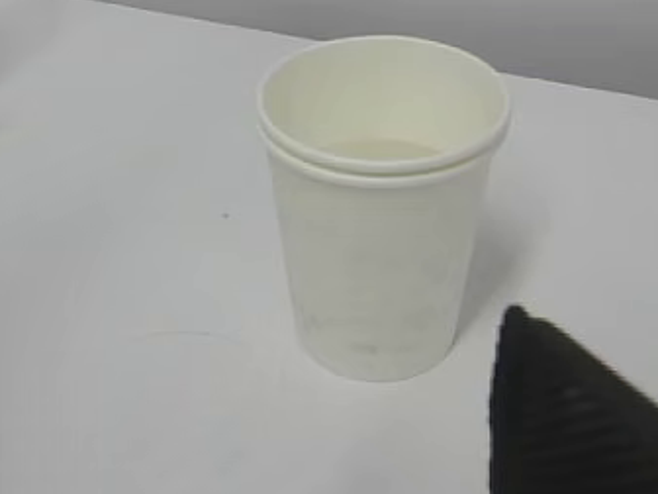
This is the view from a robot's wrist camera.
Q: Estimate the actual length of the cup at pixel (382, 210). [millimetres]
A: 103
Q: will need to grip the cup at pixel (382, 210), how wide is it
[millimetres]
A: 58
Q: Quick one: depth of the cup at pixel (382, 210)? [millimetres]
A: 255
